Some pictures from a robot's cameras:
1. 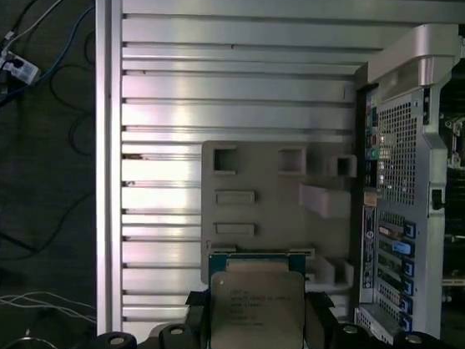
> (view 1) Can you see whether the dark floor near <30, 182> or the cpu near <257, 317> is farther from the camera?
dark floor
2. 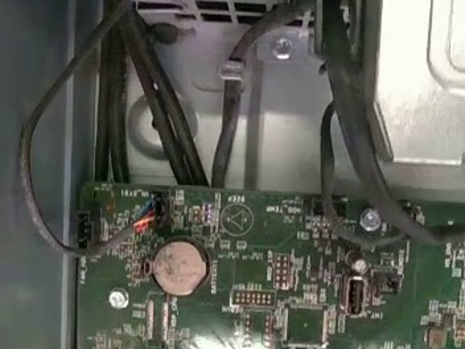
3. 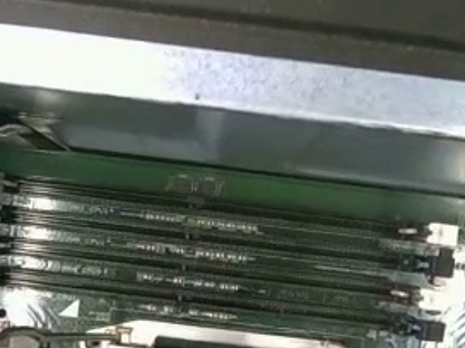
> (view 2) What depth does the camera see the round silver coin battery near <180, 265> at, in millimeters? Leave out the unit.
198
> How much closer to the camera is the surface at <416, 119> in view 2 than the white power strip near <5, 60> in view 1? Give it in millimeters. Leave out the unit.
1095
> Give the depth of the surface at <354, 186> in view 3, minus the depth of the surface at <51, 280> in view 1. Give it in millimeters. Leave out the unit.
-1057
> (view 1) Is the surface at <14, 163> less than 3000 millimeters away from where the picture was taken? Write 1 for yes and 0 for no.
1
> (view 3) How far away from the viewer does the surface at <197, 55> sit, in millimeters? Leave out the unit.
81
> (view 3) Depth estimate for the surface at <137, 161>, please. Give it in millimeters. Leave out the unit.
230
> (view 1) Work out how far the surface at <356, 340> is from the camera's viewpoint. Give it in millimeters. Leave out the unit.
104
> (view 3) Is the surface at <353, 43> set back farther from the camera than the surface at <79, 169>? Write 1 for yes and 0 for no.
0
